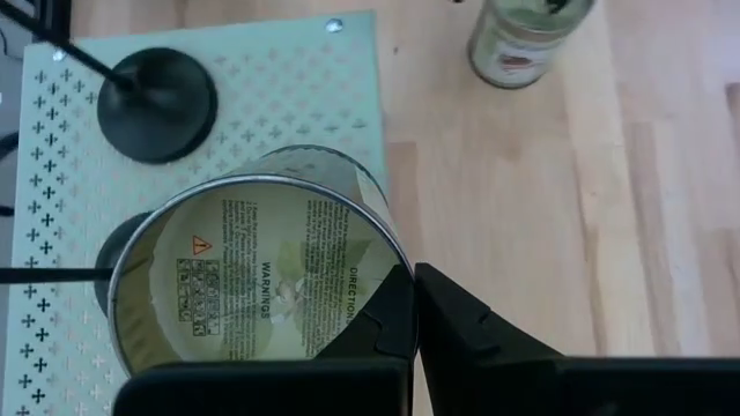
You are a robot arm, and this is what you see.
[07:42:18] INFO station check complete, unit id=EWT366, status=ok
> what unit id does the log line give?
the unit id is EWT366.
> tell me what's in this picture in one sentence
a black gripper is at the rim of a round container with printed text visible inside it, next to a pale green panel with plus-shaped holes and a glass jar on a wooden surface.
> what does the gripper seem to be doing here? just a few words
handling a round container
> Estimate the distance that separates the spot seen at (290, 93) and the spot at pixel (621, 57). Answer in inches.
It comes to 12.7 inches.
> As seen in the photo, which lies farther from the camera: the spot seen at (290, 93) or the spot at pixel (398, 72)?
I think the spot at pixel (398, 72).
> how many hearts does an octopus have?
an octopus has three hearts.
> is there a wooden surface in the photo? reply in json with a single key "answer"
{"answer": "yes"}
